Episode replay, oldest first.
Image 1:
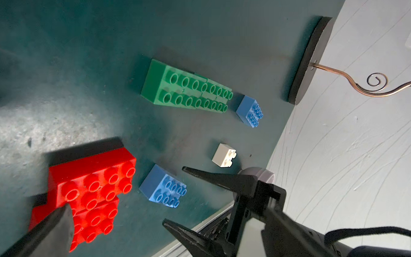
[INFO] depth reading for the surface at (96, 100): 5.3 inches
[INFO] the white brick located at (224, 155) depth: 13.7 inches
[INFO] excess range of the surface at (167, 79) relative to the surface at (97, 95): 0.8 inches
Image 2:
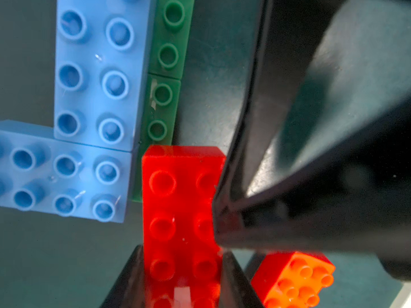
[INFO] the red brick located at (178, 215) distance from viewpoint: 3.0 inches
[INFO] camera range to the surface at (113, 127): 2.9 inches
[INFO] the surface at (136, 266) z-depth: 2.8 inches
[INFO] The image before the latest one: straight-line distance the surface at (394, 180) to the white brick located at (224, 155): 22.7 inches
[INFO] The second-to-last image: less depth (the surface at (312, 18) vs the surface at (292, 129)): The surface at (312, 18)
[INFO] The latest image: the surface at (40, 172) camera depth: 2.8 inches
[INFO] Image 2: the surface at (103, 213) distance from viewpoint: 3.1 inches
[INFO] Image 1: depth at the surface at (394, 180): 26.3 inches
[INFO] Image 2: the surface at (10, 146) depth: 2.6 inches
